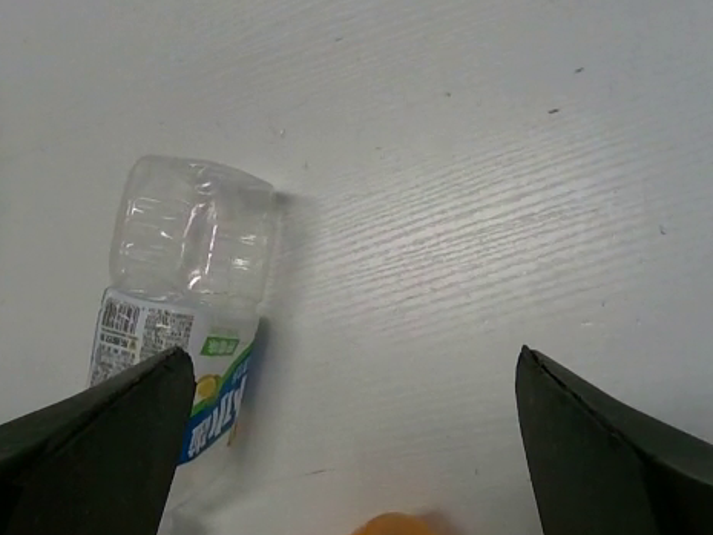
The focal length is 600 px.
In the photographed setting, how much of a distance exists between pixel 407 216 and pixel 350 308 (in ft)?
0.18

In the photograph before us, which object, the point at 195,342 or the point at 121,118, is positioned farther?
the point at 121,118

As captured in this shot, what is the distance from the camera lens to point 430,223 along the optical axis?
29.3 centimetres

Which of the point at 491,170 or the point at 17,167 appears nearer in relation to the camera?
the point at 491,170

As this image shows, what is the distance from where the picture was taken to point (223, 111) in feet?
1.12

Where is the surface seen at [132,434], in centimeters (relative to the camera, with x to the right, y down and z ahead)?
(-4.3, 3.2, 11.4)

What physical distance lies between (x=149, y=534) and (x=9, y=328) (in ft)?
1.02

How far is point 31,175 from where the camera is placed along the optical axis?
15.14 inches

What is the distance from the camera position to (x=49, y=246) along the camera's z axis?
0.37 meters

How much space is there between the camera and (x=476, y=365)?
10.96 inches

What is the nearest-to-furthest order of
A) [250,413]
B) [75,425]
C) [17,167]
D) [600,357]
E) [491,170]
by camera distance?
[75,425] < [600,357] < [491,170] < [250,413] < [17,167]

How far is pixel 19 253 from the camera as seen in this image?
1.251ft

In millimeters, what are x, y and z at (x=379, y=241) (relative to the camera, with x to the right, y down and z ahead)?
(12, -13, 301)

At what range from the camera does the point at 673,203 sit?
0.26 meters

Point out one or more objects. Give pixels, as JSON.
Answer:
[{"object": "clear bottle", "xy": [187, 305]}]

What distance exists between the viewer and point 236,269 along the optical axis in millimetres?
282

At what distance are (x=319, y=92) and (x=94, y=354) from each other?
0.564ft

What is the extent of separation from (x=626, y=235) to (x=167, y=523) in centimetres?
27.1
